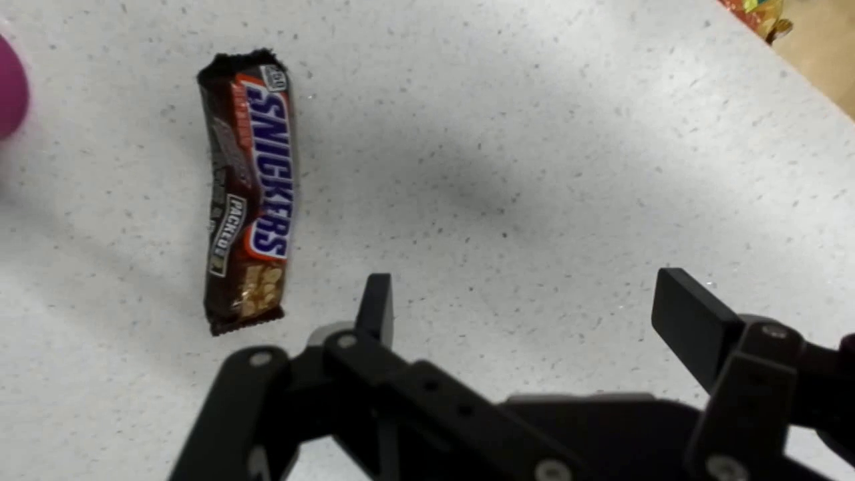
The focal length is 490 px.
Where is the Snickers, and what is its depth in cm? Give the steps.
Position in the image: (250, 194)
Edge pixels: (245, 53), (254, 324)
Size in the image = √((254 − 245)² + (324 − 53)²) = 271 px
Actual size ≈ 12.0 cm
Depth = focal length × actual size / size in the image = 490 × 12.0 / 271 = 21.7 cm
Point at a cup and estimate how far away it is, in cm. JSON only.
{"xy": [10, 88], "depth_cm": 21.0}
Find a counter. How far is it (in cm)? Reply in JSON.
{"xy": [467, 168], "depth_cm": 21.9}
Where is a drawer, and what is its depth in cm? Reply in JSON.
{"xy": [825, 56], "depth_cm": 33.3}
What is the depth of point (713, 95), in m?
0.202
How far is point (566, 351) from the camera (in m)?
0.247
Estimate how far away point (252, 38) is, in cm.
20.6
